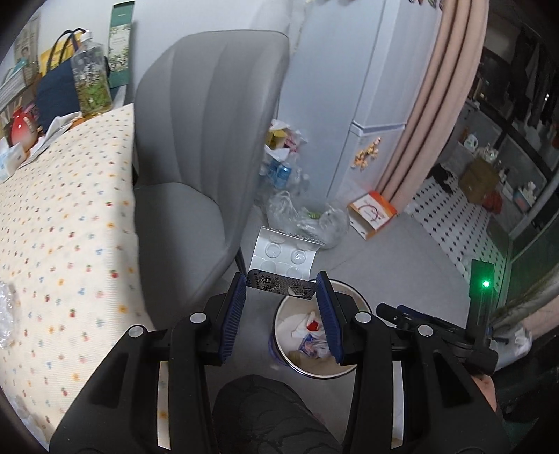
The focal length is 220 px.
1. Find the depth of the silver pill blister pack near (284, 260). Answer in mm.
Maybe 132 millimetres.
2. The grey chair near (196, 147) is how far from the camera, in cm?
53.1 centimetres.
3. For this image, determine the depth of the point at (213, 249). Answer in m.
Close to 0.494 metres.
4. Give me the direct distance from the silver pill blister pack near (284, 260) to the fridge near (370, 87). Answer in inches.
My estimate is 29.5 inches.
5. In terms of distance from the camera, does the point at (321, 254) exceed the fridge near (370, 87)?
Yep
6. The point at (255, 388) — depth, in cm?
Somewhere near 28.8 centimetres.
